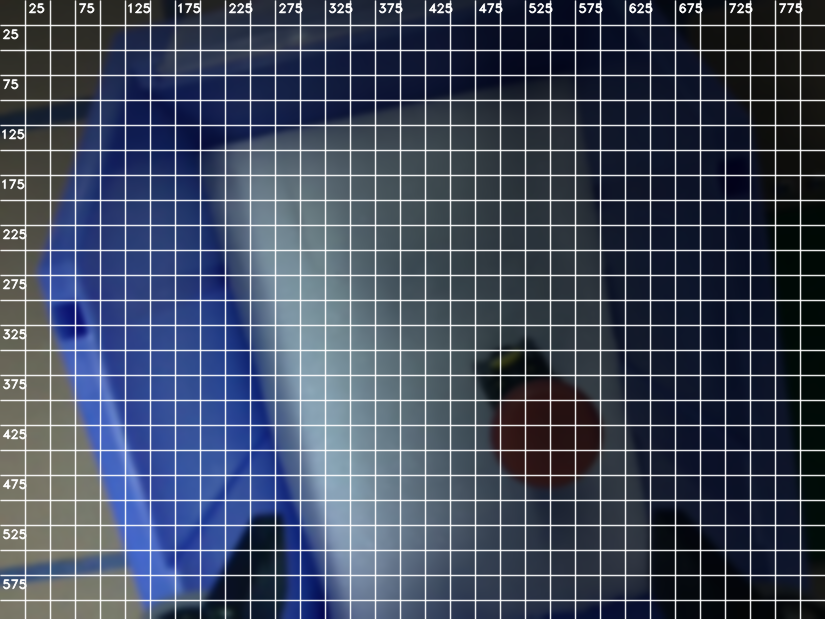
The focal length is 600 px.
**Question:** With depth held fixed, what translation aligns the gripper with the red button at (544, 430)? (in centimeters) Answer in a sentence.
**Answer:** 3.1 cm right and 1.3 cm up should do it.

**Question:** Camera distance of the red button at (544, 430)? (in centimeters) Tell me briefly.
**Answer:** Roughly 20.2 cm from the viewpoint.

